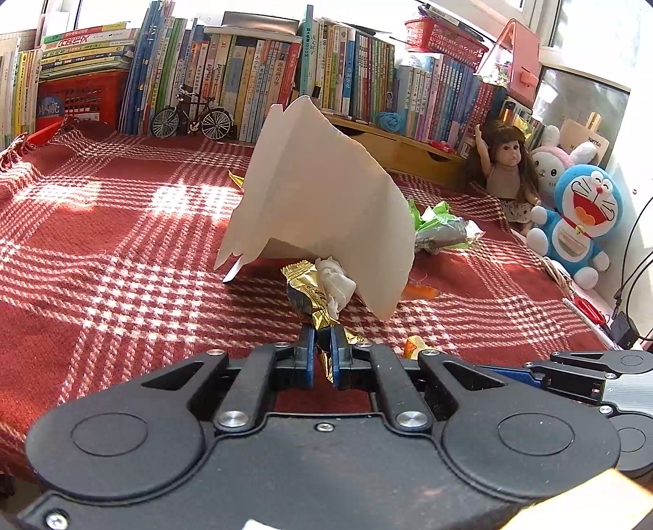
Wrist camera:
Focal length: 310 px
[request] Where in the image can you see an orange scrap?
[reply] (423,290)
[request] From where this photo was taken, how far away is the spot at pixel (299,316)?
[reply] 223 millimeters
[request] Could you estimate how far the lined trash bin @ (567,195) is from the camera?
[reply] I'd need a view that shows the lined trash bin, and this one doesn't.
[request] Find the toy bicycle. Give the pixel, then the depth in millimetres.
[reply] (192,118), 539 millimeters
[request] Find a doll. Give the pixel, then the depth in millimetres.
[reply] (506,171), 591 millimeters
